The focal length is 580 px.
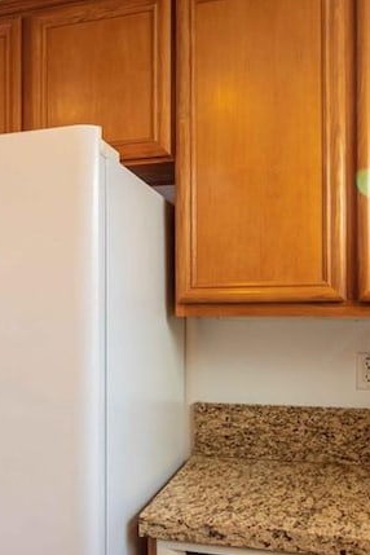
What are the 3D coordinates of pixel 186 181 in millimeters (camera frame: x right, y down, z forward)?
(0, -278, 1734)

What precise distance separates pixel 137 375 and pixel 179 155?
672 mm

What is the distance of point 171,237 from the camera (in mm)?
1847

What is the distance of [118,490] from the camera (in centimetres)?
130

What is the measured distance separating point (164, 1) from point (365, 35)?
59cm

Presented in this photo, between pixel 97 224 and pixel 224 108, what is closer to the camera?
pixel 97 224

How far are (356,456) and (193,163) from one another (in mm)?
1034

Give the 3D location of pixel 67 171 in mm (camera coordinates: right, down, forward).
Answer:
(-248, -220, 1215)

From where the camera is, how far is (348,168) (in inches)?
65.0

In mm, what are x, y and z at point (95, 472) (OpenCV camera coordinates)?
(-190, 410, 1189)

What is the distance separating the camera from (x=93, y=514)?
118 cm

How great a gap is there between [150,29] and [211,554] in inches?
58.1

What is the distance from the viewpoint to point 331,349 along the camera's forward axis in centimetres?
192

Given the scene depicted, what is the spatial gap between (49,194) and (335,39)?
3.14ft

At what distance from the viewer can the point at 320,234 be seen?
5.41 ft

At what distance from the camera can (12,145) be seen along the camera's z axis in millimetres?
1247

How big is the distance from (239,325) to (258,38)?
885 millimetres

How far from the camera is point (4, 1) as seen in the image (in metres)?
1.89

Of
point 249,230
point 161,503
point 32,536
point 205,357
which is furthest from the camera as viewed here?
point 205,357

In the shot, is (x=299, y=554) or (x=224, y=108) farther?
(x=224, y=108)

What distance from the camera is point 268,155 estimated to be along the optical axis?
1692 mm

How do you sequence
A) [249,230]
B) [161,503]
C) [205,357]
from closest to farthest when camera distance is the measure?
[161,503]
[249,230]
[205,357]

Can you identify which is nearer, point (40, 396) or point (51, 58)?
point (40, 396)
